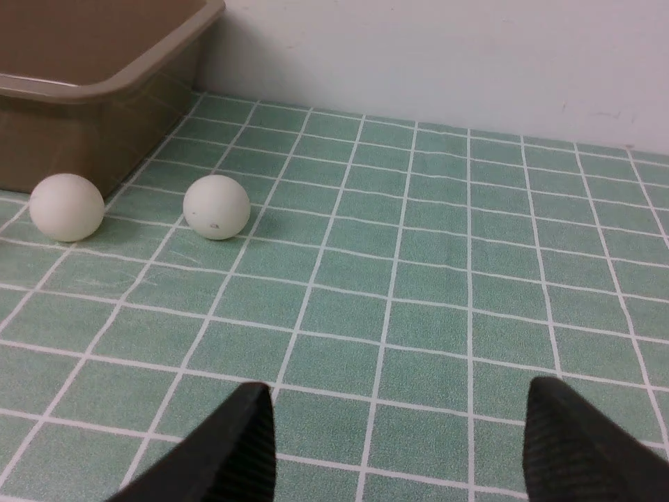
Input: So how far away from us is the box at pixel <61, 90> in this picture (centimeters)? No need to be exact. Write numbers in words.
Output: Thirty-six centimetres.
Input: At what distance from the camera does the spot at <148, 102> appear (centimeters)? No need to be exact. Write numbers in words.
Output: Forty-five centimetres.
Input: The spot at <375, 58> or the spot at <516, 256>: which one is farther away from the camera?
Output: The spot at <375, 58>.
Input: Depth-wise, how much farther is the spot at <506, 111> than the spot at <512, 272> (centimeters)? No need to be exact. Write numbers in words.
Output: Sixteen centimetres.
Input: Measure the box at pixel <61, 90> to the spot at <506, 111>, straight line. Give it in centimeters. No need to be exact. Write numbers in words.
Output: Thirty-seven centimetres.
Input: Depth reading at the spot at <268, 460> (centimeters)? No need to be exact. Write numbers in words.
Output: Eleven centimetres.
